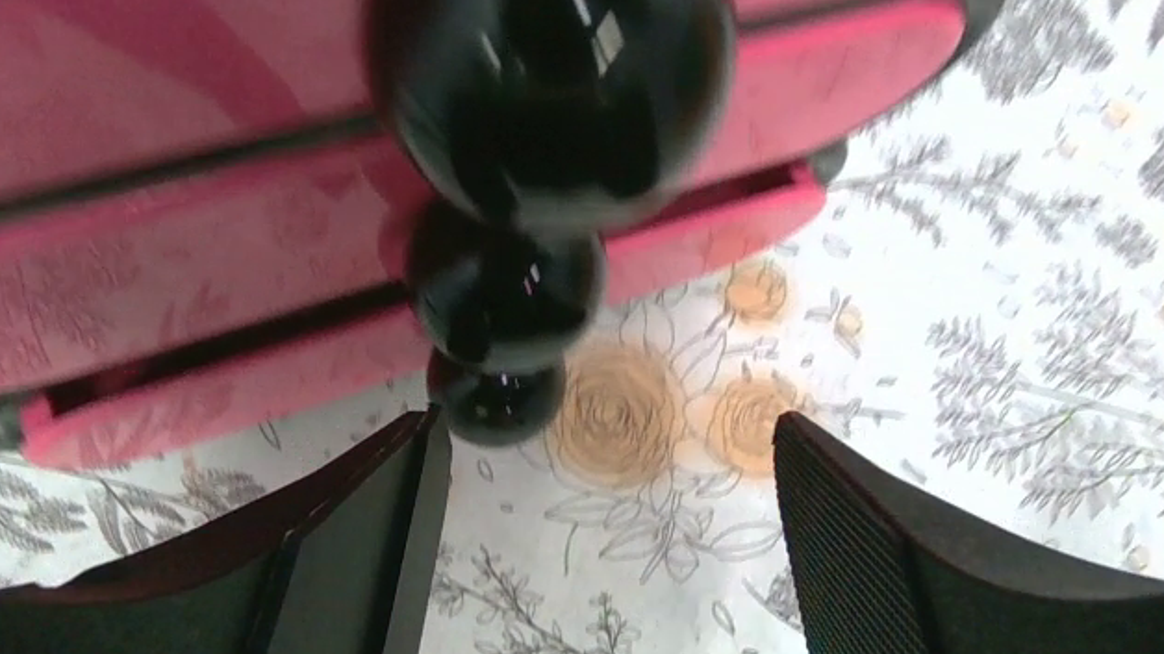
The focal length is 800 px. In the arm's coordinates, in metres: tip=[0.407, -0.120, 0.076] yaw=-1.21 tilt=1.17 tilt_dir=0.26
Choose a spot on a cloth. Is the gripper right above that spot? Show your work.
Cloth: at (1074, 310)
Going straight down, the gripper lands at: (555, 458)
Gap right in the picture ≈ 0.164 m
Gap up in the picture ≈ 0.050 m
Picture right, in the arm's axes = (cos(yaw), sin(yaw)) = (cos(-1.21), sin(-1.21)) = (0.353, -0.936)
Picture up, in the arm's axes = (-sin(yaw), cos(yaw)) = (0.936, 0.353)
Move = gap right × picture right + gap up × picture up = 0.164 × (0.353, -0.936) + 0.050 × (0.936, 0.353) = (0.105, -0.136) m
New position = tip + move = (0.407, -0.120) + (0.105, -0.136) = (0.512, -0.256) m
Distance to move = √(0.105² + (-0.136)²) = 0.172 m
Lined up (within 0.02 m)? 0.172 ≥ 0.02, so no
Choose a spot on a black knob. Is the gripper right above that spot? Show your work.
Black knob: at (551, 19)
Going straight down, the gripper lands at: (555, 458)
Gap right in the picture ≈ -0.025 m
Gap up in the picture ≈ 0.011 m
Picture right, in the arm's axes = (cos(yaw), sin(yaw)) = (cos(-1.21), sin(-1.21)) = (0.353, -0.936)
Picture up, in the arm's axes = (-sin(yaw), cos(yaw)) = (0.936, 0.353)
Move = gap right × picture right + gap up × picture up = -0.025 × (0.353, -0.936) + 0.011 × (0.936, 0.353) = (0.001, 0.027) m
New position = tip + move = (0.407, -0.120) + (0.001, 0.027) = (0.408, -0.093) m
Distance to move = √(0.001² + 0.027²) = 0.027 m
Lined up (within 0.02 m)? 0.027 ≥ 0.02, so no
